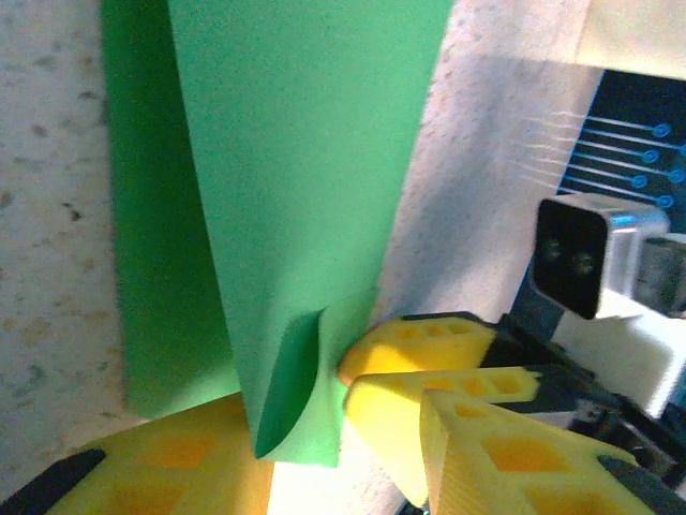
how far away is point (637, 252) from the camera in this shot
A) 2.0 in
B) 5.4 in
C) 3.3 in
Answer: B
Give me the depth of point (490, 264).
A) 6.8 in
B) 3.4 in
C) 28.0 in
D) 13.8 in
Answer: D
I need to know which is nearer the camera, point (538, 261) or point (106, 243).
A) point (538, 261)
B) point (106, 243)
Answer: B
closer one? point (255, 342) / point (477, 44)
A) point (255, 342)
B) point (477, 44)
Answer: A
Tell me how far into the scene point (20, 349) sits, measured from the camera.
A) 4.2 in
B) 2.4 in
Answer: B
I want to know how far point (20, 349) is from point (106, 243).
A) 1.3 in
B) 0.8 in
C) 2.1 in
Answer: B
